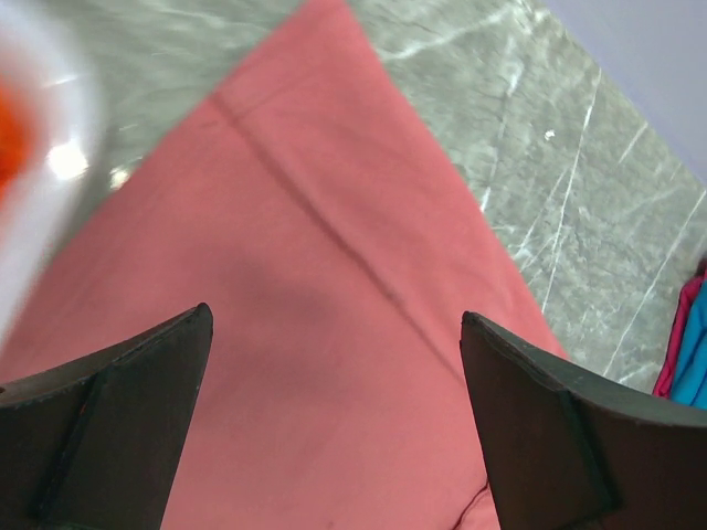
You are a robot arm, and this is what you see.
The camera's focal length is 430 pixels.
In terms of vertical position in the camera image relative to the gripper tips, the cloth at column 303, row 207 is further up.
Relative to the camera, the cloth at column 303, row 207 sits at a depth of 11.3 in.
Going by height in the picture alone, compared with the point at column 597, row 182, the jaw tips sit lower.
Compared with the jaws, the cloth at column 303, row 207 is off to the left.
